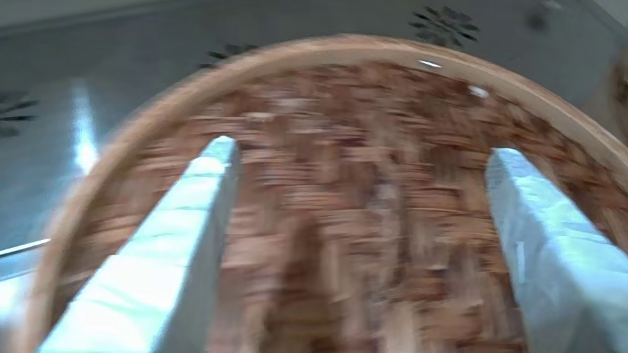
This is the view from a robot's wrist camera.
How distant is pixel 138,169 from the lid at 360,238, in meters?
0.107 m.
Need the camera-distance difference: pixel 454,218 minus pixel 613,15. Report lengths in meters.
-0.318 m.
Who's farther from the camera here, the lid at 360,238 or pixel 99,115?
Pixel 99,115.
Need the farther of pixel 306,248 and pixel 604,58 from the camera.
Pixel 604,58.
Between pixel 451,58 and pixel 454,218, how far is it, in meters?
0.101 m.
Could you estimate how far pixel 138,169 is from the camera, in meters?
0.201 m.
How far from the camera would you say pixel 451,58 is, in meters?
0.238 m.
